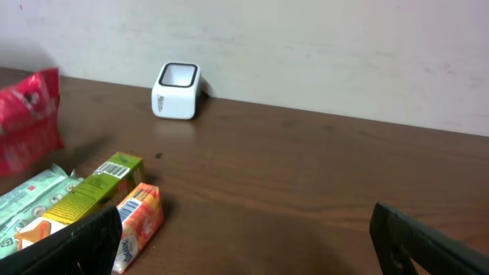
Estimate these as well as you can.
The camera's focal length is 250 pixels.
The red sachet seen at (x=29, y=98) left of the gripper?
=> yep
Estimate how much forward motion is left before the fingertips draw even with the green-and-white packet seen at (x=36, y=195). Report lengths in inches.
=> around 5.6 in
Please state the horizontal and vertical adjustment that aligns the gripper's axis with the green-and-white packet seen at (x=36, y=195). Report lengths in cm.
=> left: 22.5 cm and down: 9.7 cm
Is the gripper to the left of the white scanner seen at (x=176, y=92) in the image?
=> nope
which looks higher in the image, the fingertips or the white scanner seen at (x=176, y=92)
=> the white scanner seen at (x=176, y=92)
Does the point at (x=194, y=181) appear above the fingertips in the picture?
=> yep
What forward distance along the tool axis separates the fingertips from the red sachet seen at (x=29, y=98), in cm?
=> around 20.3 cm
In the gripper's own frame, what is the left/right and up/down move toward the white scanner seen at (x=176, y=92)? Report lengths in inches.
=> left: 5.2 in and down: 2.0 in
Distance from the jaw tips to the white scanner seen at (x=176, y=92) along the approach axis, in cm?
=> around 40.3 cm
